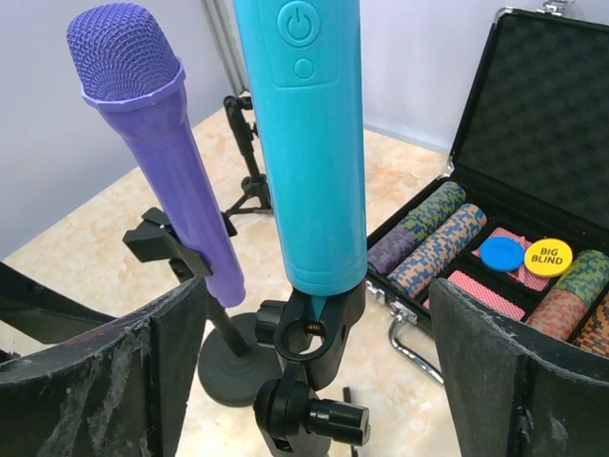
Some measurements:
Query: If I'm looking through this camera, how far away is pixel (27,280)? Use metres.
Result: Approx. 0.258 m.
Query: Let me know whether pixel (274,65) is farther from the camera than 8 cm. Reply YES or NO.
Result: YES.
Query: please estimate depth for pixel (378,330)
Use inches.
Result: Approx. 18.5 in.
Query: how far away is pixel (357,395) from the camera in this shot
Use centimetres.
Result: Approx. 42.4 cm.
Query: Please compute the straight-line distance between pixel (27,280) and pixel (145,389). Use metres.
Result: Approx. 0.207 m.
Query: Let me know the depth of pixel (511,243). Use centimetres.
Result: Approx. 48.2 cm.
